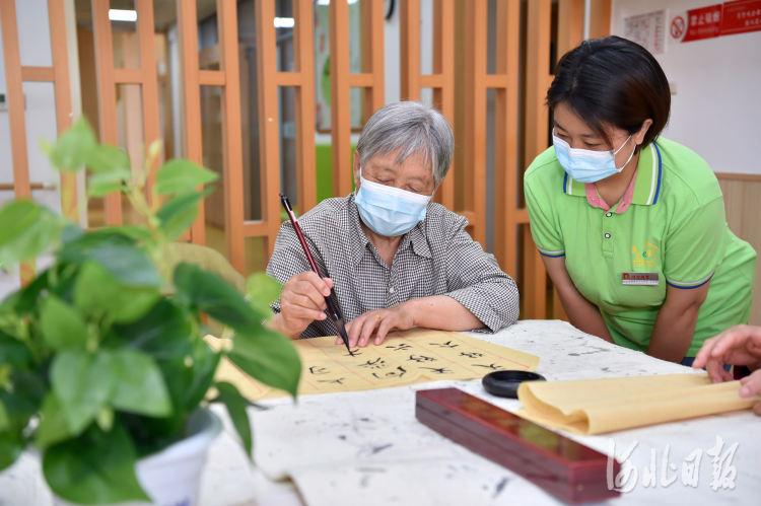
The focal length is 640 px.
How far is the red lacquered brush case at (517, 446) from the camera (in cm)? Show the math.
Endpoints: (416, 402), (619, 494)
True size ≈ 25.6 cm
Apparent size = sqrt((619 - 416)^2 + (494 - 402)^2) = 223 px
Distance from the camera = focal length * true size / apparent size = 640 * 25.6 / 223 = 73.5 cm
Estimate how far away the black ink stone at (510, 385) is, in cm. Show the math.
Endpoints: (482, 380), (545, 380)
True size ≈ 9.9 cm
Apparent size = 545 - 482 = 63 px
Distance from the camera = focal length * true size / apparent size = 640 * 9.9 / 63 = 100.6 cm
